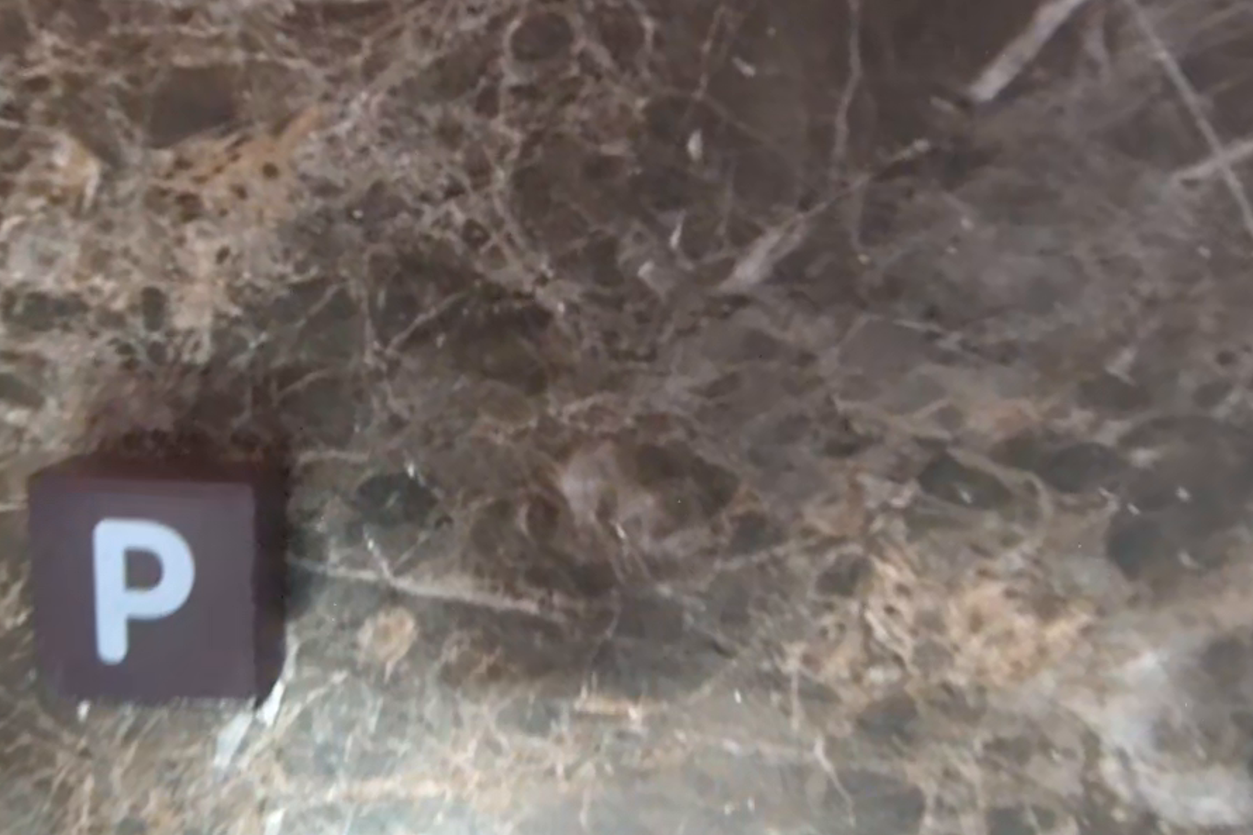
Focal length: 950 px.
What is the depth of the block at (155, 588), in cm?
12.0
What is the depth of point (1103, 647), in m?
0.139
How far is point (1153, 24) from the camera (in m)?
0.125
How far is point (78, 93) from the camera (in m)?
0.128
